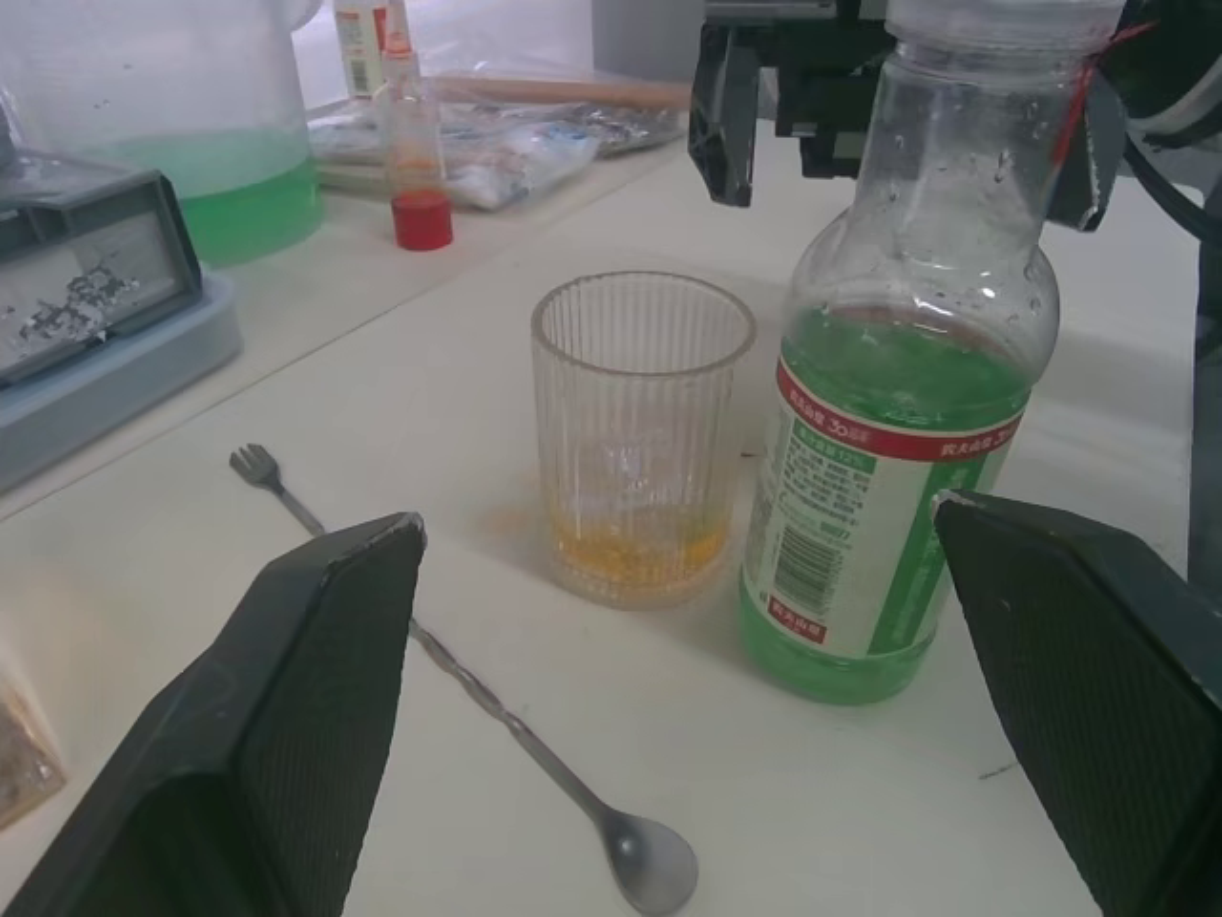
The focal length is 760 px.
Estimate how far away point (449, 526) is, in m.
0.29
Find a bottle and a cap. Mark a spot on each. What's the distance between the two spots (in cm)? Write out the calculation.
Bottle: pixel (919, 342), depth ~ 16.7 cm
Cap: pixel (422, 211), depth ~ 47.9 cm
Gap across the image ~ 23.0 cm
Depth gap = 47.9 - 16.7 = 31.2 cm
Straight-line distance = sqrt(gap across the image**2 + depth gap**2) = sqrt(23.0**2 + 31.2**2) = 38.8 cm
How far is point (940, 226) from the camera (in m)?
0.16
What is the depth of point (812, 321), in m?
0.18
